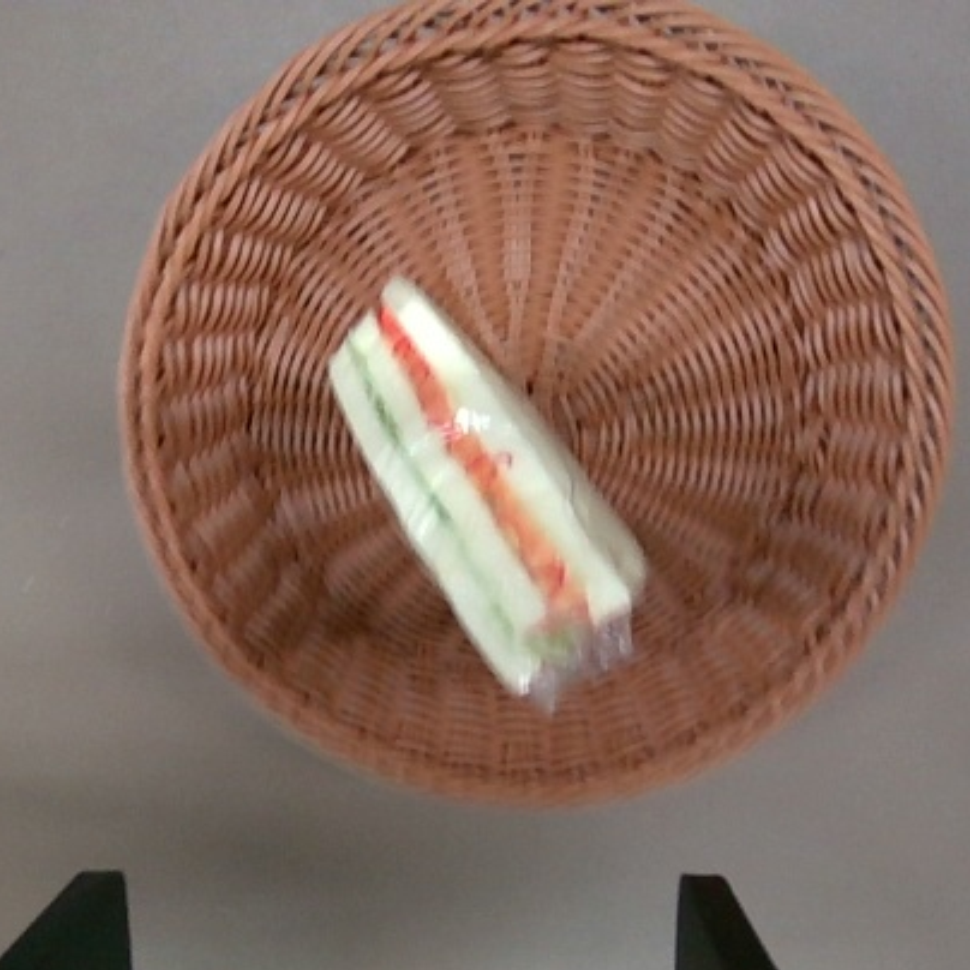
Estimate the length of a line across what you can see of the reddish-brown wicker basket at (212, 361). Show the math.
Actual size ≈ 28.5 cm
Edge pixels: (123, 402), (951, 402)
Size in the image = 951 - 123 = 828 px
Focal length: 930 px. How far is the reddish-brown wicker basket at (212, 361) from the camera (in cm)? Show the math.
Depth = focal length × actual size / size in the image = 930 × 28.5 / 828 = 32.0 cm
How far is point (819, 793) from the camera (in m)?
0.443
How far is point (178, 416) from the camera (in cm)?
33.8
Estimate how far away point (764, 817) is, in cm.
44.9
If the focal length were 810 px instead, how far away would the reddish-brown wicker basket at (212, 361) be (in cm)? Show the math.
Depth = focal length × actual size / size in the image = 810 × 28.5 / 828 = 27.9 cm
